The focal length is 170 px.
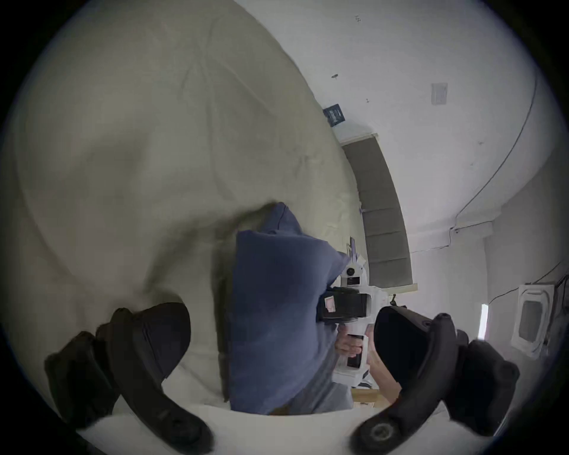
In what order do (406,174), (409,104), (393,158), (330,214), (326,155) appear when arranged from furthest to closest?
1. (406,174)
2. (393,158)
3. (409,104)
4. (326,155)
5. (330,214)

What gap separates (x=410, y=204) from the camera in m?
1.91

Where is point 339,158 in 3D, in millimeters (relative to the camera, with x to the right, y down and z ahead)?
(266, -341, 754)

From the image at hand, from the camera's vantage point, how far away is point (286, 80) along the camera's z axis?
1.068 feet

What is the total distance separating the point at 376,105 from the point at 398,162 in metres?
0.83

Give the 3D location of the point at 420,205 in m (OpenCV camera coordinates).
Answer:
(1.894, -0.326, 1.849)

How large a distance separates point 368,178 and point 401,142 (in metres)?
0.71

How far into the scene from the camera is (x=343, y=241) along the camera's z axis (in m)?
0.51

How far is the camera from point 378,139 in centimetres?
119.5

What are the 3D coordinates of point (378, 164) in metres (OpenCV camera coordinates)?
(0.668, -0.454, 1.027)

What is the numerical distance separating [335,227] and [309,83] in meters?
0.96

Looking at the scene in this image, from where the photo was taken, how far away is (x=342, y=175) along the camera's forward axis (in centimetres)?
70.2

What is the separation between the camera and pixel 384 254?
34.25 inches

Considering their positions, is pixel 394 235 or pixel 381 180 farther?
pixel 381 180

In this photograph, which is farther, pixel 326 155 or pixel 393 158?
pixel 393 158

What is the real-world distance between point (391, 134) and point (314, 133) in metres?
1.21

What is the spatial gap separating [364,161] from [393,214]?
0.45 m

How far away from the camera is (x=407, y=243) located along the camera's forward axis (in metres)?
0.82

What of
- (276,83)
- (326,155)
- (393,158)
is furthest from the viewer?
(393,158)

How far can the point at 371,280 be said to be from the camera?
34.05 inches

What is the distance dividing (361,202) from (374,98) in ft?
2.54

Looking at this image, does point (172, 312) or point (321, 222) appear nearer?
point (172, 312)

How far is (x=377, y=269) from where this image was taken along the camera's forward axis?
34.13 inches
